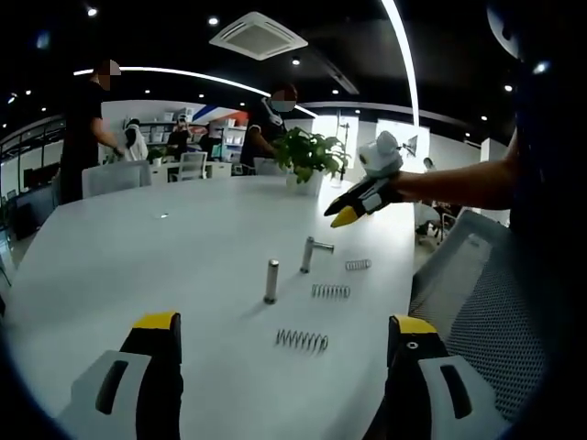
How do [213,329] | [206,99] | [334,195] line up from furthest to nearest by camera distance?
[206,99] → [334,195] → [213,329]

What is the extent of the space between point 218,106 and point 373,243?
19.241ft

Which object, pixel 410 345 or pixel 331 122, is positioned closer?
pixel 410 345

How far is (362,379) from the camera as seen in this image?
13.3 cm

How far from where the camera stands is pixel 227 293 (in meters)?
0.24

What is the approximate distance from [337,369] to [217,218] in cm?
45.7

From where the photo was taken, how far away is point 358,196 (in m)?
0.37

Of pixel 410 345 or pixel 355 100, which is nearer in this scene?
pixel 410 345

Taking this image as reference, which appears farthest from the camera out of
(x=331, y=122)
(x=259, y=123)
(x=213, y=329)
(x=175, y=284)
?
(x=331, y=122)

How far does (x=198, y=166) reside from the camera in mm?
2749

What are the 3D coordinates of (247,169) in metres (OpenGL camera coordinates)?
(-0.382, 0.518, -1.654)

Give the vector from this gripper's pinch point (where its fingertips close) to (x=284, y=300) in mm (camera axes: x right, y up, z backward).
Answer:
(-10, -37, -126)

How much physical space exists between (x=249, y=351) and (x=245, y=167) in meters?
1.67

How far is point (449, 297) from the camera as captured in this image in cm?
19.4

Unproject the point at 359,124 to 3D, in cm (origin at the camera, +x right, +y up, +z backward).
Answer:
(216.3, 319.1, -514.5)

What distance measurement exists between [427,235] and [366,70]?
378.0 centimetres

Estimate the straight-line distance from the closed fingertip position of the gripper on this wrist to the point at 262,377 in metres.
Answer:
0.08

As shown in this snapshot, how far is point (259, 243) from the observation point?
0.39m

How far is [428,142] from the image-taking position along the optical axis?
12.796ft

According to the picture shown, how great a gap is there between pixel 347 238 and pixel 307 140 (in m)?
0.55

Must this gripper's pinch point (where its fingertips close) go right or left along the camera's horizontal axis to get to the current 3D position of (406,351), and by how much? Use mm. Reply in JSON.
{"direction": "right", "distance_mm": 48}

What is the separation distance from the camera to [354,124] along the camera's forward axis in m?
5.22

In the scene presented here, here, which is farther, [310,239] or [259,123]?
[259,123]

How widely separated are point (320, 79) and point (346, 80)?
0.65 m

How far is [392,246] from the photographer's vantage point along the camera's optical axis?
45.2 cm

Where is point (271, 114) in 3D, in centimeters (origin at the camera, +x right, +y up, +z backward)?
(-16.1, 100.5, -151.8)

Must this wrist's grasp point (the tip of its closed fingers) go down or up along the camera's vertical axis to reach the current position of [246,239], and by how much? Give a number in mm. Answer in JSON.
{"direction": "up", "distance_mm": 32}
